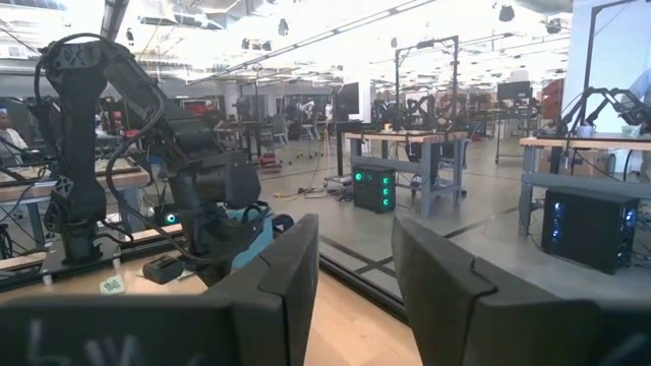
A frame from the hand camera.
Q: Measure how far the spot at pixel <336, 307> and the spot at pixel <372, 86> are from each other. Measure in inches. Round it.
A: 164 in
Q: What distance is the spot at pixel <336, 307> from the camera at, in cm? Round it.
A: 49 cm
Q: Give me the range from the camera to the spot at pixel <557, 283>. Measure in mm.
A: 2121 mm
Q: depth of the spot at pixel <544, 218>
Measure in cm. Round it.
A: 256 cm
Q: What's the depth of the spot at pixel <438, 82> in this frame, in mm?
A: 4136 mm
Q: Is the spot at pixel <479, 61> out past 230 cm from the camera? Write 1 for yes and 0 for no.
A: 1
